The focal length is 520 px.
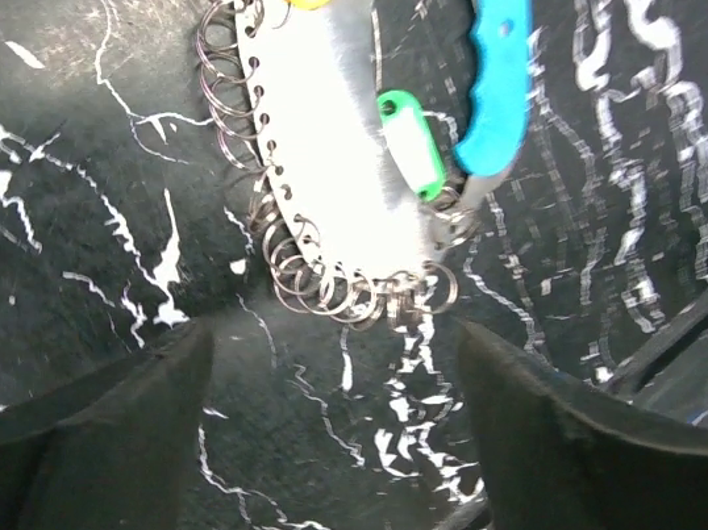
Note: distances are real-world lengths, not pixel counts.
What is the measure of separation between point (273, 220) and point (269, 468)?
0.372ft

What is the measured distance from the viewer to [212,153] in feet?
0.597

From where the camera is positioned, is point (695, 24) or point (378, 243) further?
point (695, 24)

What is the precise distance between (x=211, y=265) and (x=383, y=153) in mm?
81

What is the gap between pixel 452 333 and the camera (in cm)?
25.4

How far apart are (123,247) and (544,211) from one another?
7.63 inches

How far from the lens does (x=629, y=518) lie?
2.49 inches

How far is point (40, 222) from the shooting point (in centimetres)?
16.4

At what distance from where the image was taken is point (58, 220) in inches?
6.55

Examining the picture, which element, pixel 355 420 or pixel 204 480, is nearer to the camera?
pixel 204 480

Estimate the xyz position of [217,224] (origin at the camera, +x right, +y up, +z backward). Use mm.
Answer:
(-50, 15, -190)

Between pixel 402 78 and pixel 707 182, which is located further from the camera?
pixel 707 182

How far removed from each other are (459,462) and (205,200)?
0.198 meters

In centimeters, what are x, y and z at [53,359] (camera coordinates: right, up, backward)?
(-10.6, -3.3, -17.7)

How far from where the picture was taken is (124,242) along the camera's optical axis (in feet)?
0.581

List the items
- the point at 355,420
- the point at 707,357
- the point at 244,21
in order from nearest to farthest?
the point at 244,21, the point at 355,420, the point at 707,357

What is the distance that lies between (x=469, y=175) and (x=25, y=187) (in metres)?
0.172

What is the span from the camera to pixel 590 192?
0.881 feet

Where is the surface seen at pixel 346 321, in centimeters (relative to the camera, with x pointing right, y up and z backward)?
(-0.3, -2.5, -22.6)

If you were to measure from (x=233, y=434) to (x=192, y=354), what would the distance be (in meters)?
0.101

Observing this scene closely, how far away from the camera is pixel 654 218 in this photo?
0.296m

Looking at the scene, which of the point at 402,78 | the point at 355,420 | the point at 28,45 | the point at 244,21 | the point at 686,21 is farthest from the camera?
the point at 686,21

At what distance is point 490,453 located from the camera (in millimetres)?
119
